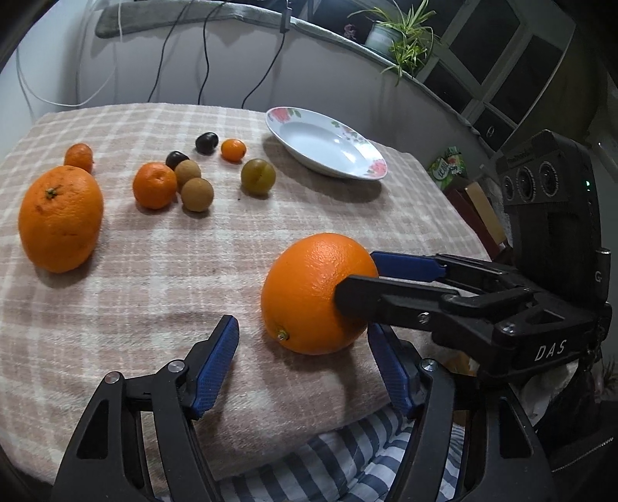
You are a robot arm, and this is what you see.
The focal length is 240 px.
Input: How far does the camera sit from the point at 304,222?
Output: about 21.2 centimeters
Input: In this picture, how far from the camera is the point at 441,331?
Output: about 7.3 centimeters
Input: From this vantage point, how far off is the point at 295,172?
Output: about 26.0 centimeters
Input: how far away is the point at 425,73 from the camera in this shot
Output: about 110.5 centimeters
Input: Please tell me the depth of the point at 143,225 as seen from the camera.
Output: about 14.6 centimeters
Input: does the point at 410,202 exceed 78 centimeters in distance from the camera
Answer yes or no.
Output: no
Input: So how far away from us is the point at 479,113 in this picture?
Output: about 134.5 centimeters
